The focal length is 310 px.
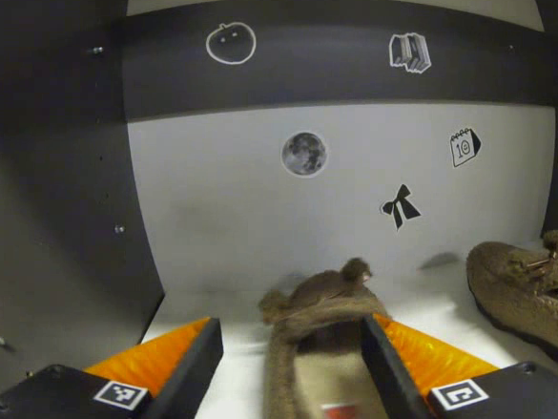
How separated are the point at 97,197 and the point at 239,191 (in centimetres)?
12.8

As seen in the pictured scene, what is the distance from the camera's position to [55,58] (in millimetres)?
132

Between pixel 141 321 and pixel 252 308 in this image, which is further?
pixel 252 308

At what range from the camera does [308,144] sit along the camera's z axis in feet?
0.87

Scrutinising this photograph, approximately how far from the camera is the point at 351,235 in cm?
29.7

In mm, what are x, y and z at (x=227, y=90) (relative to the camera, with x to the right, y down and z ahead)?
(-47, -118, 246)

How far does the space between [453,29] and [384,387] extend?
335 mm

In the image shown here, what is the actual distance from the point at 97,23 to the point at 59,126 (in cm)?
11.2

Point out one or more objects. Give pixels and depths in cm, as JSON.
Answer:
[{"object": "white shelf", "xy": [446, 311], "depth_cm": 24.0}]

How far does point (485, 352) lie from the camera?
0.577 feet

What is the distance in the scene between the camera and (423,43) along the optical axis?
0.737 feet

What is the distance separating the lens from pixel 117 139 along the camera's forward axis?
237 millimetres

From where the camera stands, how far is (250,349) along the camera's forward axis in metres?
0.23

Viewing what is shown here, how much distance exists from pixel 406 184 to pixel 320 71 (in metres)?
0.15

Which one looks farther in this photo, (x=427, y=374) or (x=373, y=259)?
(x=373, y=259)

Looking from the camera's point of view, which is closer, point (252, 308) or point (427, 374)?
point (427, 374)

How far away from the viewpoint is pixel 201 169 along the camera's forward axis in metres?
0.27

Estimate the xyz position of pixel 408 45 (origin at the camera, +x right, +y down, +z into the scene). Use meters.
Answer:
(0.121, -0.171, 0.226)
